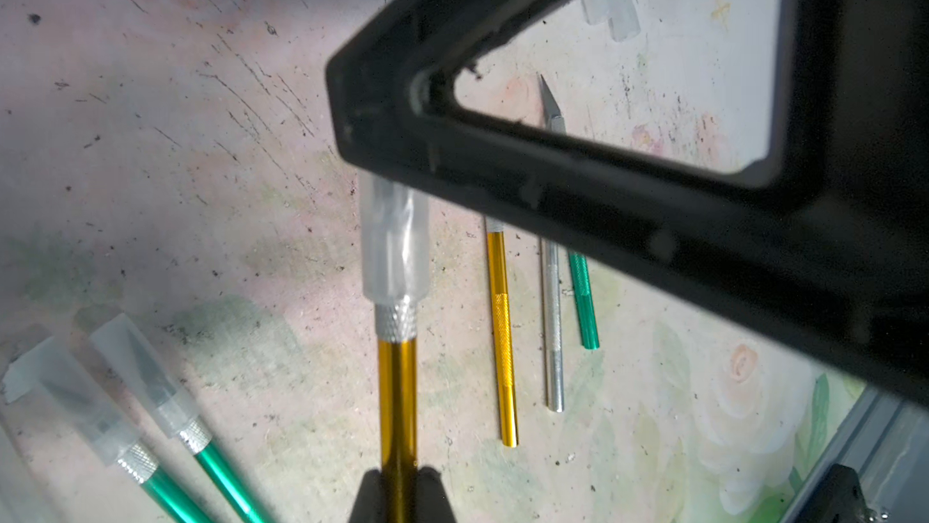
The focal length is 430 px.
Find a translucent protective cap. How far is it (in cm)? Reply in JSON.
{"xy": [121, 344], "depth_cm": 13.7}
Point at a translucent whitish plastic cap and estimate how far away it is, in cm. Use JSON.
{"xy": [49, 370], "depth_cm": 12.9}
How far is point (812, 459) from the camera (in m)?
0.317
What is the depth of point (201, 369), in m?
0.149
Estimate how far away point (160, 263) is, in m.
0.145
